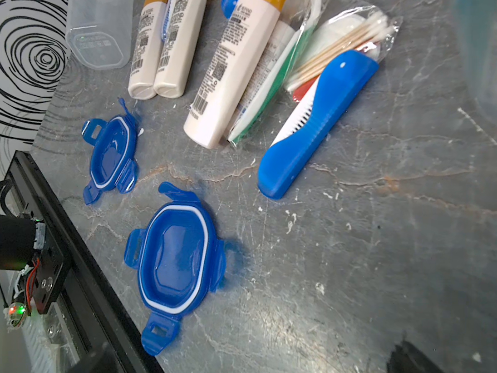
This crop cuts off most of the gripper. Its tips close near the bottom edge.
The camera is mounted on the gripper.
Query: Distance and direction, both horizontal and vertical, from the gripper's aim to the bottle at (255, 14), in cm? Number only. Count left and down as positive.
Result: [0.1, -9.2]
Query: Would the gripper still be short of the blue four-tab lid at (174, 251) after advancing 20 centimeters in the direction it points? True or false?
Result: false
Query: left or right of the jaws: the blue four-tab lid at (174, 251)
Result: left
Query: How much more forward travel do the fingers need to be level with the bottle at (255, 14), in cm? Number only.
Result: 16.1
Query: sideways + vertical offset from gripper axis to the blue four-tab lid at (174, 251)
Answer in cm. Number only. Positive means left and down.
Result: [6.7, 6.7]
